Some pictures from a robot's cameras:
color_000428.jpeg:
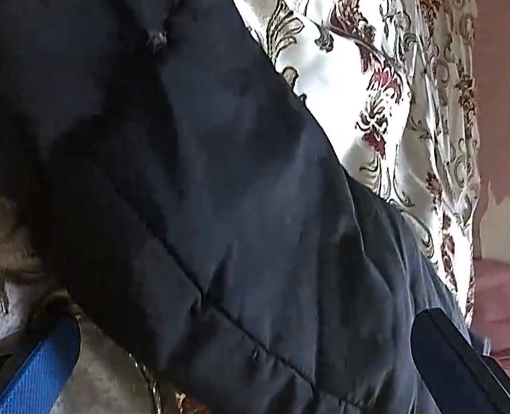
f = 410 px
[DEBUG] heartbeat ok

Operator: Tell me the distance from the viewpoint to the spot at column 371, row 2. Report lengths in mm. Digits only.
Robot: 368
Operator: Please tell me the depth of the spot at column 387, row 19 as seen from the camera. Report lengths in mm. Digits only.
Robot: 448
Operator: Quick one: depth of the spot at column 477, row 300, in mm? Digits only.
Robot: 1205
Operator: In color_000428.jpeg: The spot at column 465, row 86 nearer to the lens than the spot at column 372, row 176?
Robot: No
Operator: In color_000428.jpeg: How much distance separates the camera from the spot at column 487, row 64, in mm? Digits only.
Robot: 1073
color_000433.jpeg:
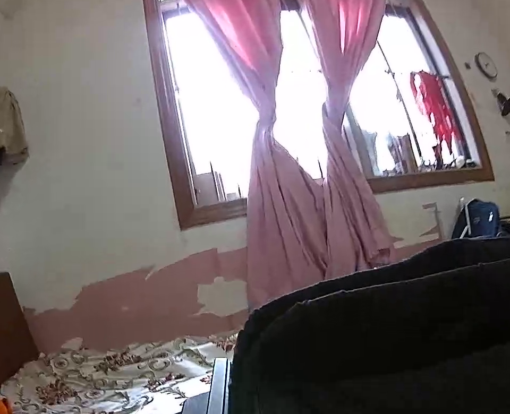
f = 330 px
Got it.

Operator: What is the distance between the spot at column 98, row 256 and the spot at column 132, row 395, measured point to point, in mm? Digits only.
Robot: 705
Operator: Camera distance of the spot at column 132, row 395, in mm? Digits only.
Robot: 776
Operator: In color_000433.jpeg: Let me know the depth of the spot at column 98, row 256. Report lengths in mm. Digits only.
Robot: 1304
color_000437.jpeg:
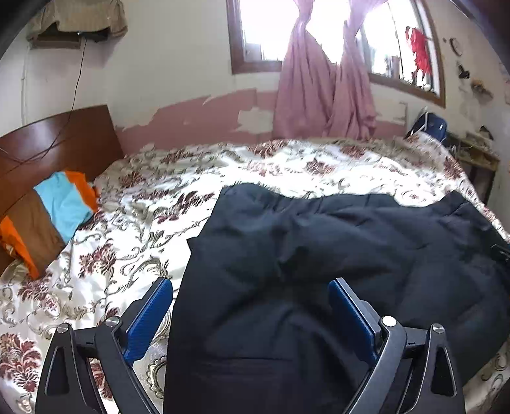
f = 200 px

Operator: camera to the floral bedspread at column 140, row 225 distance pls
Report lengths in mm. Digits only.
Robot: 511
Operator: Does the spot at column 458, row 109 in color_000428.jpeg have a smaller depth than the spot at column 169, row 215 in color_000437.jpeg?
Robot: No
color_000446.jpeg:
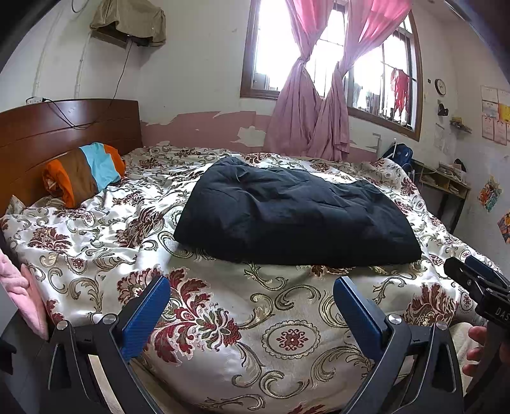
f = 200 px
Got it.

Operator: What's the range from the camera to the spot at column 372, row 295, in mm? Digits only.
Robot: 283
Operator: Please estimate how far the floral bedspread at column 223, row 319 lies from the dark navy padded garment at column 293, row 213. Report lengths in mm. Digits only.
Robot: 215
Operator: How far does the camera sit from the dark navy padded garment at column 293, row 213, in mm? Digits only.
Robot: 351
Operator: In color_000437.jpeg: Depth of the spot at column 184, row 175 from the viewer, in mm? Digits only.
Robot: 823
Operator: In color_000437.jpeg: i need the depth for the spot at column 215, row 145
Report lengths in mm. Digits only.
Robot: 971
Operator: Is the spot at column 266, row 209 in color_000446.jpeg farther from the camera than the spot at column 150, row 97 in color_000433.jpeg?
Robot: No
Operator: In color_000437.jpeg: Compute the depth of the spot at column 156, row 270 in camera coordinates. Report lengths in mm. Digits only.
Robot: 253
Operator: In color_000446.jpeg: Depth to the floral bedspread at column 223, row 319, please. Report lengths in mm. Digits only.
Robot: 257
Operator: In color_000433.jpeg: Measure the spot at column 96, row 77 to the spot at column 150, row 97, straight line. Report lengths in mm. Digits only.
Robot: 331
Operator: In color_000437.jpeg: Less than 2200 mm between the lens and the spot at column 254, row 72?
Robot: Yes
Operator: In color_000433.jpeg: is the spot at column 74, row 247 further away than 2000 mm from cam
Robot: No
